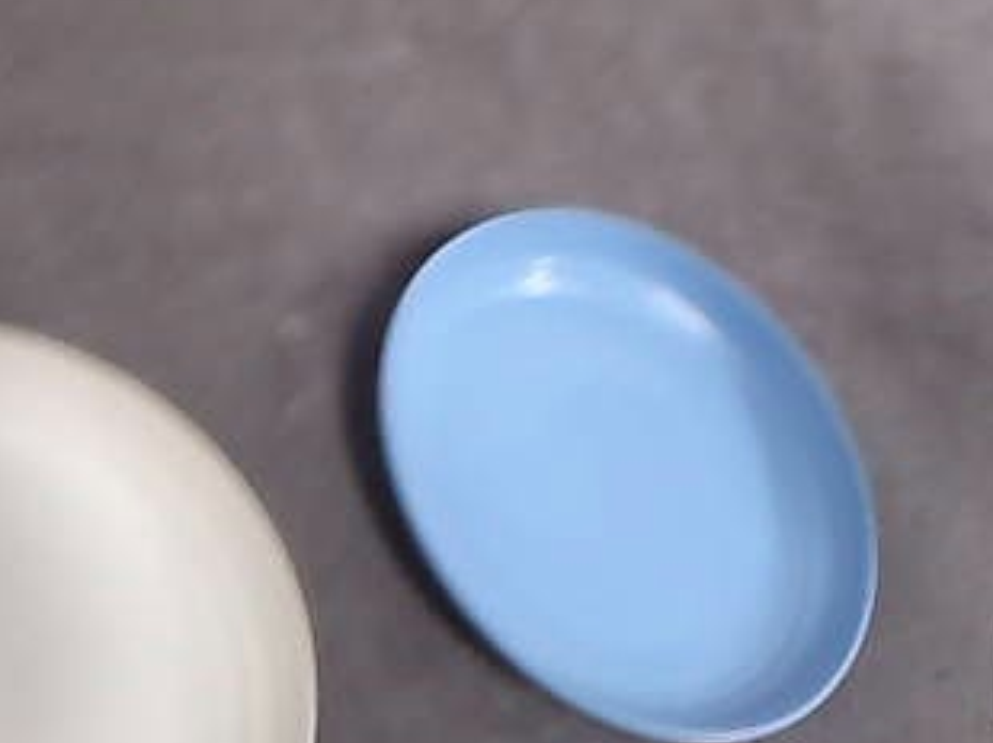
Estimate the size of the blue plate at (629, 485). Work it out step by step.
Physical size ≈ 19.7 cm
Edge pixels: (500, 218), (758, 734)
Size in the image = √((758 - 500)² + (734 - 218)²) = 577 px
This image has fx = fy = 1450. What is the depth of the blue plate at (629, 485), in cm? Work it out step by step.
Depth = focal length × physical size / size in the image = 1450 × 19.7 / 577 = 49.5 cm
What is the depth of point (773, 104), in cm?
68.8
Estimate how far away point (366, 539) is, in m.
0.460
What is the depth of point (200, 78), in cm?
52.5
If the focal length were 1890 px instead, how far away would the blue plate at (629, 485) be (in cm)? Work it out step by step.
Depth = focal length × physical size / size in the image = 1890 × 19.7 / 577 = 64.5 cm
